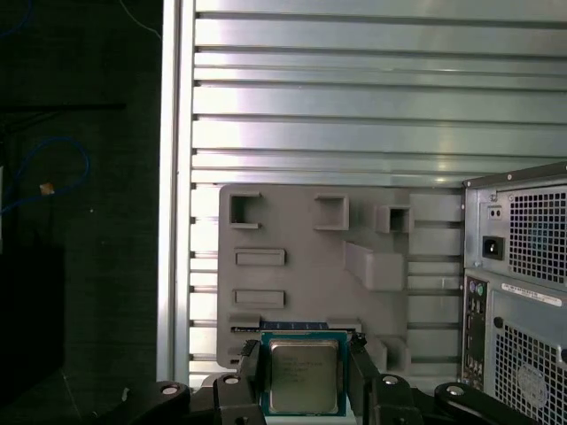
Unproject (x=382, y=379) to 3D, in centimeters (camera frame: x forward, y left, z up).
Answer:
(11.2, -3.2, -5.2)

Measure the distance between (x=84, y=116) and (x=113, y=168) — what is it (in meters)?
0.216

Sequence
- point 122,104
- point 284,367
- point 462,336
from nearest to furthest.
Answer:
point 284,367
point 462,336
point 122,104

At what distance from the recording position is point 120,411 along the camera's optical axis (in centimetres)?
9.2

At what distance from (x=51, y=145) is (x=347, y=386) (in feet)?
4.688

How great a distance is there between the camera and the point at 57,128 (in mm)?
1244

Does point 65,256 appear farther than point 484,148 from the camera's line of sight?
Yes

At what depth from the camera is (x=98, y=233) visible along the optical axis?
1244 millimetres

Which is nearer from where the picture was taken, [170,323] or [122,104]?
[170,323]

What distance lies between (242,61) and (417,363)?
413 millimetres

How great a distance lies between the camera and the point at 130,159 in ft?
4.070

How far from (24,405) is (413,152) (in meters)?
1.557

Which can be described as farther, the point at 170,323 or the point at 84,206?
the point at 84,206

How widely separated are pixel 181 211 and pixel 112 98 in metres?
1.047

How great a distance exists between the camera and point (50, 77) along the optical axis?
124.2 cm

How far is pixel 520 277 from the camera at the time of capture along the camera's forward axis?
32.9 centimetres

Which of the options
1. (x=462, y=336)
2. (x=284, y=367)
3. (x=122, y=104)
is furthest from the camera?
(x=122, y=104)

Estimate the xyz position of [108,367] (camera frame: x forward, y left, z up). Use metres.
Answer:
(1.240, 0.620, -0.534)

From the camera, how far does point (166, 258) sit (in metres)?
0.408

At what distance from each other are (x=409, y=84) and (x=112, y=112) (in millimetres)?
1143

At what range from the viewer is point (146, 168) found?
4.066 feet

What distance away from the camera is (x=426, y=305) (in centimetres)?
41.2

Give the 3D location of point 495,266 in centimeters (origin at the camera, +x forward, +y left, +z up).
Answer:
(36.8, -22.6, -5.2)
